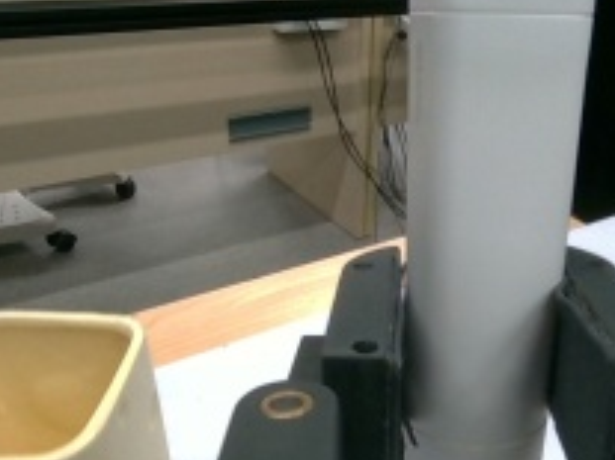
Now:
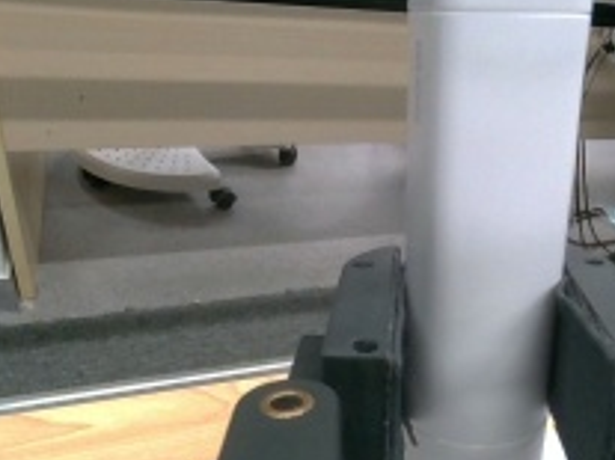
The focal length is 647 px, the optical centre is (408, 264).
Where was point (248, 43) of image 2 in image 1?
[45, 80]
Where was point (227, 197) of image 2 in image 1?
[66, 239]
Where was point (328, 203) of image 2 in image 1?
[173, 226]
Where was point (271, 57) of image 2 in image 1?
[73, 91]
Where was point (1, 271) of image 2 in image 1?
out of view
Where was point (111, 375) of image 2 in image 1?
out of view
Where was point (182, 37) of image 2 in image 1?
out of view
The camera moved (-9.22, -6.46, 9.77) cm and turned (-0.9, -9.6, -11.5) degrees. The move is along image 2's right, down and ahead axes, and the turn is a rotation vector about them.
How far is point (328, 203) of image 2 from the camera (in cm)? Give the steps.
Same point in image 1: (173, 226)
Lens distortion: small
Corrected for the turn = (173, 226) rotated by (0.9, 9.6, 11.5) degrees = (301, 184)
Disparity in x = 301 - 328 = -27 px
Pixels from centre = 301 - 408 = -107 px
Depth = (focal length × move right - pixels from centre × move ahead) / disparity = (647 × (-9.22) - (-107) × 9.77) / (-27) = (-5965.34 - (-1045.39)) / (-27) = -4919.95 / (-27) = 182.2 cm
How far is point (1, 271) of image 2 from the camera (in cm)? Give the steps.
Same point in image 1: out of view, so can't triangulate
Depth by eye ≈ 120.5 cm
